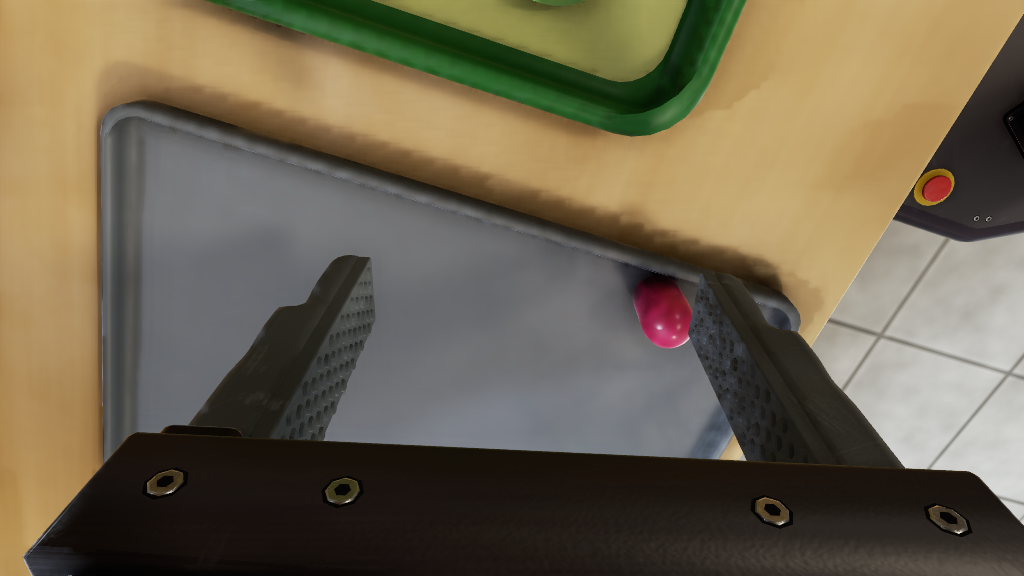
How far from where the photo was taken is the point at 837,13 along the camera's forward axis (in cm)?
18.2

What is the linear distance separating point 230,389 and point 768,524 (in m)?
0.088

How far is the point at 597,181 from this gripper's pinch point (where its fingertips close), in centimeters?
6.4

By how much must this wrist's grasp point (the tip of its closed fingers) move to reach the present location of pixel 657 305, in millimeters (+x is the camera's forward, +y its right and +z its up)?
(36, 43, -4)

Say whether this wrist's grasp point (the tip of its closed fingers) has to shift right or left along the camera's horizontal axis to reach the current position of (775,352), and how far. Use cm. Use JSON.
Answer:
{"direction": "right", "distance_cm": 4.9}

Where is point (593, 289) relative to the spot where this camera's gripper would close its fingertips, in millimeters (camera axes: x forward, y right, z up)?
(57, 25, 2)

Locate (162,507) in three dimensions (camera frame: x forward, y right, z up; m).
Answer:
(0.066, -0.039, -0.025)

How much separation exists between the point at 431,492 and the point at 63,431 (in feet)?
0.905

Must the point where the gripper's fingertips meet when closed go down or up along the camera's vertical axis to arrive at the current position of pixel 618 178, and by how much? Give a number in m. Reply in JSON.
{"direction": "up", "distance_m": 0.041}

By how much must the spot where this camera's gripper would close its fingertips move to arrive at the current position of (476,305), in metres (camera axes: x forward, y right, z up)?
(0.062, -0.020, -0.004)

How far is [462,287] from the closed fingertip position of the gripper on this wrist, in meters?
0.063

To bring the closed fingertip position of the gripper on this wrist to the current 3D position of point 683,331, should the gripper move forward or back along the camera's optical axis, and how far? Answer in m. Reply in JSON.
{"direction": "forward", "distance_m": 0.032}

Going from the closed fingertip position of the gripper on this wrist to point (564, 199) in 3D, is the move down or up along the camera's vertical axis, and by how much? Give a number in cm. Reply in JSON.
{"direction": "up", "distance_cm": 3.4}

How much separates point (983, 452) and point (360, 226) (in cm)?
153.7

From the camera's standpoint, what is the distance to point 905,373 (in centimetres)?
117.2

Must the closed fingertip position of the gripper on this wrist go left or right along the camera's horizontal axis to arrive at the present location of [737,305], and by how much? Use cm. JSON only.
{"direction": "right", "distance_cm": 4.8}

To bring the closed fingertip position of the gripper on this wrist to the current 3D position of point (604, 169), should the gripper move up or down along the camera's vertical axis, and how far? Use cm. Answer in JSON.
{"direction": "up", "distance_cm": 4.4}

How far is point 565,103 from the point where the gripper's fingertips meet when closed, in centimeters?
6.0

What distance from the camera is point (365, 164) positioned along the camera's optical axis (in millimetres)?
206

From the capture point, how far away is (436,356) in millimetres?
236
